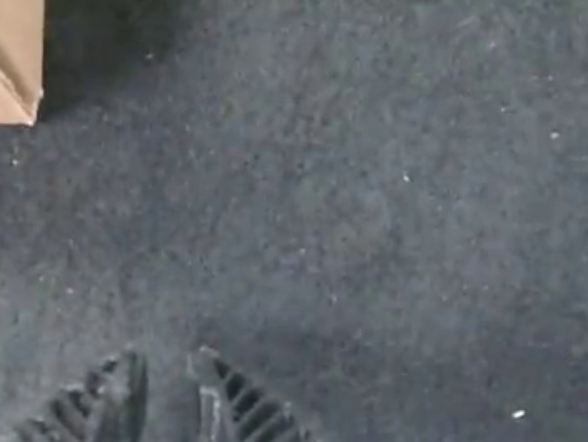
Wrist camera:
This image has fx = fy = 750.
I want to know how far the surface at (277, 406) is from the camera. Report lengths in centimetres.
11.2 cm
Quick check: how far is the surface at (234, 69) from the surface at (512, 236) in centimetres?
6.2 cm
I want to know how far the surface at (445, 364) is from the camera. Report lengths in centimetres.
14.5 cm
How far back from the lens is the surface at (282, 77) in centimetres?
14.9 cm
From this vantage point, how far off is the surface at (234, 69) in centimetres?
14.9 cm
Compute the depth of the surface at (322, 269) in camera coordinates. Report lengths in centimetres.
14.6 cm
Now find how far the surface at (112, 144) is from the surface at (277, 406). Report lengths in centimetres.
6.3 cm
